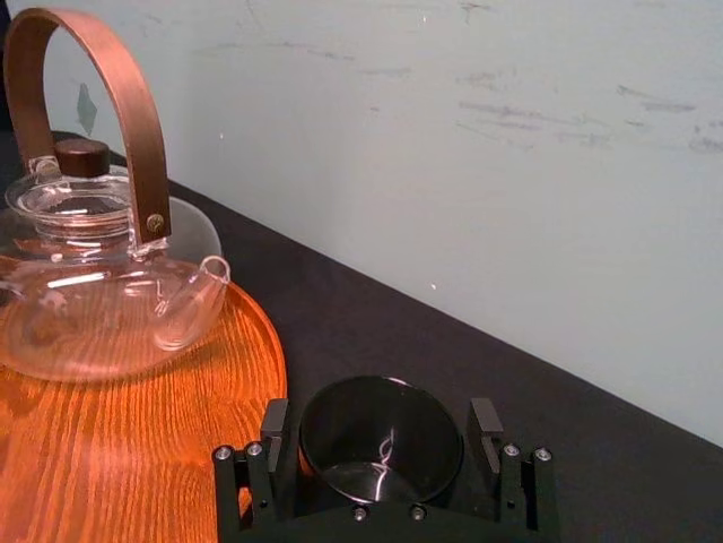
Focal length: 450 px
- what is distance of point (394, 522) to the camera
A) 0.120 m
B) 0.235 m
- A
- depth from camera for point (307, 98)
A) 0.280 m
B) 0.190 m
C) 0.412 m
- C
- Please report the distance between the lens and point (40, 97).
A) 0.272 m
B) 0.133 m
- A
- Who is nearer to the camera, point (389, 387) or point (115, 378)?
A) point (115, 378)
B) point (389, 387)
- B
